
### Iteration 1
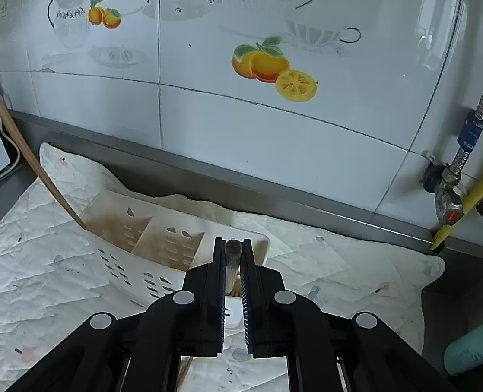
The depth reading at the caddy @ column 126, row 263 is 243 mm.
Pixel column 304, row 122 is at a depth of 298 mm.

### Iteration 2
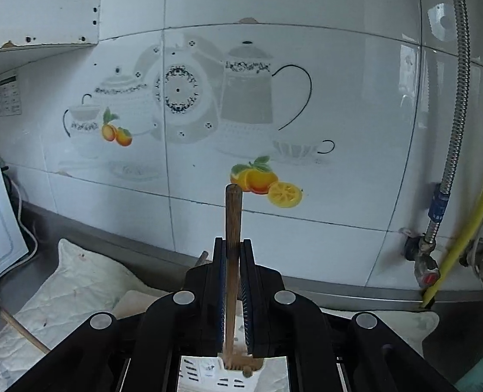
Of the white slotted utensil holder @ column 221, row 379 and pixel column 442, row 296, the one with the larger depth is pixel column 442, row 296.
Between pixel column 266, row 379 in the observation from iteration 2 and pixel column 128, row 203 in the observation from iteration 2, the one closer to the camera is pixel column 266, row 379 in the observation from iteration 2.
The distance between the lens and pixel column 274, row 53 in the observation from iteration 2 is 278 mm.
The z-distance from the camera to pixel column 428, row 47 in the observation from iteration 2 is 220 mm.
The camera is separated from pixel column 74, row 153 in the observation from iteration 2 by 427 mm.
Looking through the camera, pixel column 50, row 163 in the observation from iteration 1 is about 446 mm away.
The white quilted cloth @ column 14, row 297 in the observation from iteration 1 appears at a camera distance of 273 mm.
